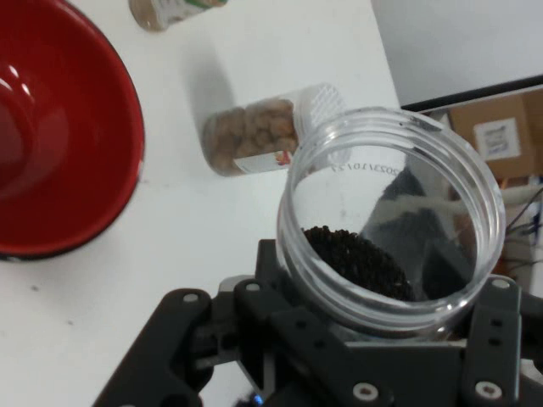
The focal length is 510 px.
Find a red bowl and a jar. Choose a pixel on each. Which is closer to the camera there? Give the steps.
Red bowl: at (72, 122), depth ≈ 33.7 cm
Jar: at (251, 139), depth ≈ 43.5 cm
Compare the depths: 33.7 < 43.5
Closer to the camera: red bowl
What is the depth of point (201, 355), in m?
0.14
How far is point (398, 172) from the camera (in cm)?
19.0
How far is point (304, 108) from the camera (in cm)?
40.1
